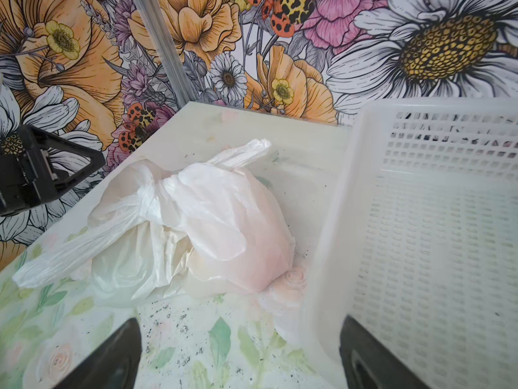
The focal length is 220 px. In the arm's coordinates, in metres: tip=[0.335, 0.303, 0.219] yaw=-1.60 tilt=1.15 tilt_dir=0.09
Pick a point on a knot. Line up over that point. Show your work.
Knot: at (150, 200)
Spot straight below the gripper: (282, 367)
Error right in the picture ≈ -0.136 m
Error up in the picture ≈ 0.159 m
Picture right, in the arm's axes = (cos(yaw), sin(yaw)) = (cos(-1.60), sin(-1.60)) = (-0.029, -1.000)
Picture up, in the arm's axes = (-sin(yaw), cos(yaw)) = (1.000, -0.029)
Move = error right * picture right + error up * picture up = -0.136 * (-0.029, -1.000) + 0.159 * (1.000, -0.029) = (0.163, 0.131) m
Target = tip + move = (0.335, 0.303) + (0.163, 0.131) = (0.498, 0.434) m
Length of the move = sqrt(0.163^2 + 0.131^2) = 0.209 m
Lined up already (within 0.02 m)? 0.209 >= 0.02, so no
